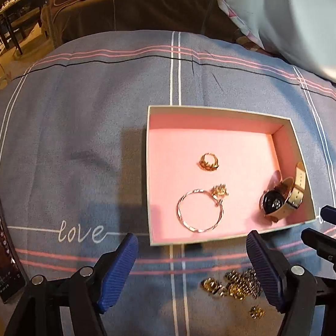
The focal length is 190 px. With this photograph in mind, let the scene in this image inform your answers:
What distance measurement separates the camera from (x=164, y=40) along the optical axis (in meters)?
0.308

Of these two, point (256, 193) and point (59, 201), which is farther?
point (256, 193)

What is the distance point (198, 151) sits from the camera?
0.241 m

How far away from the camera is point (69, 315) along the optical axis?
0.485ft

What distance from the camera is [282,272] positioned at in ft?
0.205

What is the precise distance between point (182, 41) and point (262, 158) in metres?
0.273

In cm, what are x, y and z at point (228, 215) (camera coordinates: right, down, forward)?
(7.3, 5.7, 21.4)

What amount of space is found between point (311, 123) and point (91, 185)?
0.402 m

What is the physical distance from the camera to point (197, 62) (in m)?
0.303

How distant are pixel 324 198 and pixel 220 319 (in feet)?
0.834

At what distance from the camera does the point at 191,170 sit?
0.231 meters

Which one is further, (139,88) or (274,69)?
(274,69)

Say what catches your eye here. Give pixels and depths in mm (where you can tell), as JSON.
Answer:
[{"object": "pink-lined box", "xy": [159, 175], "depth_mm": 226}, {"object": "gold ring", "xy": [209, 161]}, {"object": "charm", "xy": [200, 209], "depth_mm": 214}, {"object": "blue striped bed cover", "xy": [86, 139], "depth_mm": 234}, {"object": "cream-strapped watch", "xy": [282, 197]}]

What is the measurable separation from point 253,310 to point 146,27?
1127 millimetres

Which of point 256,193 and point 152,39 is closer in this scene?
point 256,193

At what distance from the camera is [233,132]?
0.842 ft

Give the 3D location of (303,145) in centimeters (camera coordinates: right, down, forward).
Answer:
(23.5, -4.5, 26.3)

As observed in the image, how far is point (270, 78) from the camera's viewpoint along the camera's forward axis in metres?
0.307
